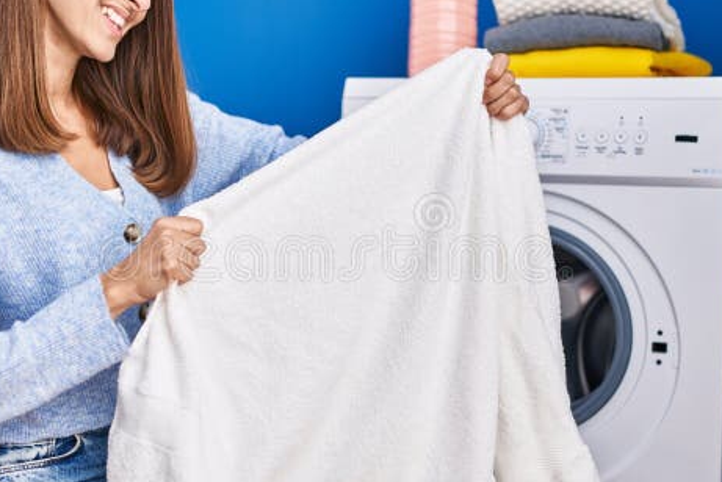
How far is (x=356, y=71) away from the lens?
2563mm

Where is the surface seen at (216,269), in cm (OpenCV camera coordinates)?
(-16, 3, 120)

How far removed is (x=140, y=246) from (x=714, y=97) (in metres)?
0.94

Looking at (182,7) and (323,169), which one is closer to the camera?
(323,169)

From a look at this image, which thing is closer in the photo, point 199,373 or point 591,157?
point 199,373

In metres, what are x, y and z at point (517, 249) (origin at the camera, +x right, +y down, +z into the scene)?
(0.18, 0.01, 1.31)

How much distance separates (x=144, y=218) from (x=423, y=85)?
39 centimetres

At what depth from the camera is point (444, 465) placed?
1.24 m

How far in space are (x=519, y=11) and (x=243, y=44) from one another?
0.96 meters

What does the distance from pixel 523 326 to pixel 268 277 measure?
12.1 inches

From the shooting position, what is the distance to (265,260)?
4.02 ft

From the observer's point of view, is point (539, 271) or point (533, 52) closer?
point (539, 271)

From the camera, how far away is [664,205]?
1717 mm

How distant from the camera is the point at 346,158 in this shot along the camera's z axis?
4.17ft

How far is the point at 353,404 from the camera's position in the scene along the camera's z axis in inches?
49.2

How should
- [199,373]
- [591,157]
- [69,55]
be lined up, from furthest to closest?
[591,157], [69,55], [199,373]

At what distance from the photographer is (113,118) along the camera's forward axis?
4.75ft

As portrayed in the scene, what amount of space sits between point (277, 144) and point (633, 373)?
26.2 inches

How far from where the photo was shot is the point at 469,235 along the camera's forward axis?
4.24 ft

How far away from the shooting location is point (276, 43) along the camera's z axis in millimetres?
2649

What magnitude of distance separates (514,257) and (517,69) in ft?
2.13

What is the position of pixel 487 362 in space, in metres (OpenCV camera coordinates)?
(0.14, 0.13, 1.23)

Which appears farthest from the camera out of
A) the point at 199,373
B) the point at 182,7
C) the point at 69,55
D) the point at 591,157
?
the point at 182,7
